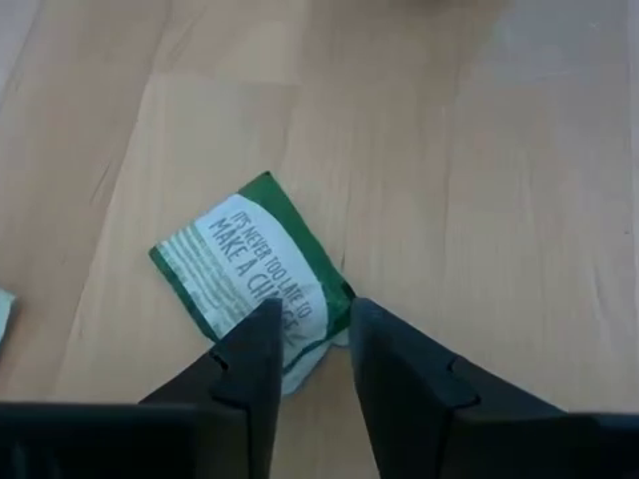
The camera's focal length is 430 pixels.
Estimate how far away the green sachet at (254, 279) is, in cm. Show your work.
Actual size ≈ 4.6 cm
Edge pixels: (209, 213), (314, 366)
Size in pixels = √((314 - 209)² + (366 - 213)²) = 186 px
Distance = focal length · actual size / size in pixels = 430 · 4.6 / 186 = 10.6 cm
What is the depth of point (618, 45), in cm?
11.9
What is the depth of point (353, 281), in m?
0.107
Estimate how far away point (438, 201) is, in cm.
11.1
